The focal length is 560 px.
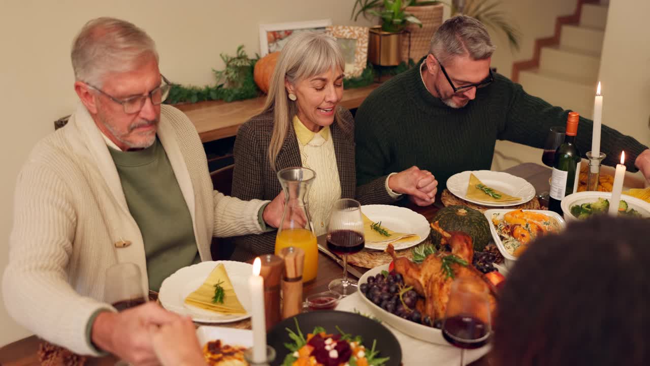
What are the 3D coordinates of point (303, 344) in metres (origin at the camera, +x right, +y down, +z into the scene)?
(-0.04, 0.32, 1.12)

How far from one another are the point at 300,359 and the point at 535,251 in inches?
26.8

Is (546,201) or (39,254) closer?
(39,254)

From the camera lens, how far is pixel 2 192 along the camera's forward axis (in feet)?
8.63

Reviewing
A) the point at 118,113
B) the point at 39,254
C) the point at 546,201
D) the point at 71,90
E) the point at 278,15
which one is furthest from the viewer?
the point at 278,15

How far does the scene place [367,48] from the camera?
3.59 m

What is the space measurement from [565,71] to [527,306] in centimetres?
568

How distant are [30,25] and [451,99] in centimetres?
192

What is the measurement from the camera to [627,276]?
475 mm

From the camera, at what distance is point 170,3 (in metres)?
2.96

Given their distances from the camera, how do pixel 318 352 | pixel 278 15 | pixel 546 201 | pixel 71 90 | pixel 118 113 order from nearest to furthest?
1. pixel 318 352
2. pixel 118 113
3. pixel 546 201
4. pixel 71 90
5. pixel 278 15

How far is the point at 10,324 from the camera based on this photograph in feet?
9.39

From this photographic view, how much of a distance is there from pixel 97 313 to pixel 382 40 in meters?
2.77

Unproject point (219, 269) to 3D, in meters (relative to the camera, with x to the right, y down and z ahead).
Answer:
(-0.27, 0.23, 1.46)

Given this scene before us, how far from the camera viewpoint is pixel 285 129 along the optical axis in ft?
7.06

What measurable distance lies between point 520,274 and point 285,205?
0.98 meters

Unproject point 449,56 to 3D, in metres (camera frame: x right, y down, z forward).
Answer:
(0.50, -0.51, 2.28)

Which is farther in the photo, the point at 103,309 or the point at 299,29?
the point at 299,29

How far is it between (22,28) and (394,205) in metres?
1.84

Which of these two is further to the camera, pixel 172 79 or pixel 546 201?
pixel 172 79

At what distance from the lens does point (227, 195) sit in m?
2.30

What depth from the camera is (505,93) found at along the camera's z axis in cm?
255

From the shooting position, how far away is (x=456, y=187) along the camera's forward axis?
6.97 ft
